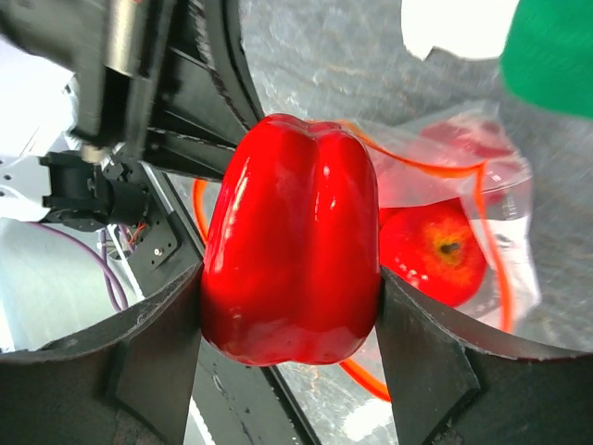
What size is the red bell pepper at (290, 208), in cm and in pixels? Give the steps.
Physical size: about 8.5 cm
Endpoints: (290, 116), (290, 360)
Size in the image = 360 - 116 = 244 px
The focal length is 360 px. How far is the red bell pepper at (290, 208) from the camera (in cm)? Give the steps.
Distance = focal length * physical size / size in the image = 360 * 8.5 / 244 = 12.5 cm
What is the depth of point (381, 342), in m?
0.132
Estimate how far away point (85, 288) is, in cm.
59.2
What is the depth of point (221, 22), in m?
0.146
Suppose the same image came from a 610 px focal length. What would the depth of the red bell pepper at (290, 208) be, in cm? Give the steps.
Distance = focal length * physical size / size in the image = 610 * 8.5 / 244 = 21.2 cm
